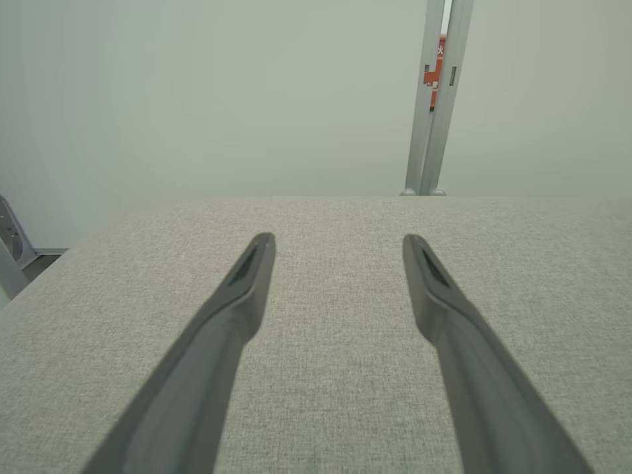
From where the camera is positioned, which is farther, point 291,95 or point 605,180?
point 605,180

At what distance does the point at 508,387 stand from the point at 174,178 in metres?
0.797

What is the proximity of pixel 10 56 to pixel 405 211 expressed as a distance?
807mm

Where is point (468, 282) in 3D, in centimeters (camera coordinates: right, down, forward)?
(13.0, 3.8, 27.0)

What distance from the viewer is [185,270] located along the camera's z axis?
0.305 m

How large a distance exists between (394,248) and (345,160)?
0.440 m

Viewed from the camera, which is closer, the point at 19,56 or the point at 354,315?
the point at 354,315

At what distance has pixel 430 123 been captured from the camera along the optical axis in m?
0.667

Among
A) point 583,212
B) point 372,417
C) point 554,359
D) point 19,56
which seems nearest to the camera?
point 372,417

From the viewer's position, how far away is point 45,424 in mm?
195

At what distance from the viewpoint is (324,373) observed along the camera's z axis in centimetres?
20.9

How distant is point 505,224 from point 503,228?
1.2 centimetres

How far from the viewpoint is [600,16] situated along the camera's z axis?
1.766 ft

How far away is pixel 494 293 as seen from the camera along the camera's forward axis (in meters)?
0.259

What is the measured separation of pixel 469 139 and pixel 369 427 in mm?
664

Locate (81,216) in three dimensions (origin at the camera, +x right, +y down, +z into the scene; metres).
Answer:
(-0.582, -0.053, 0.813)

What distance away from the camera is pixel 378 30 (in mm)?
571

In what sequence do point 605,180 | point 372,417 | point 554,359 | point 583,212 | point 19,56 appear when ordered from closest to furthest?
point 372,417 → point 554,359 → point 583,212 → point 19,56 → point 605,180

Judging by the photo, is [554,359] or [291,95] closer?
[554,359]

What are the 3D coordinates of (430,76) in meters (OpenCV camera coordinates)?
(0.226, -0.319, 0.612)

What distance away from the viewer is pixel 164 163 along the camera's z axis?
729 mm

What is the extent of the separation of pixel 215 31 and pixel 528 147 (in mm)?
690

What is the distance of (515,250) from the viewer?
12.04 inches
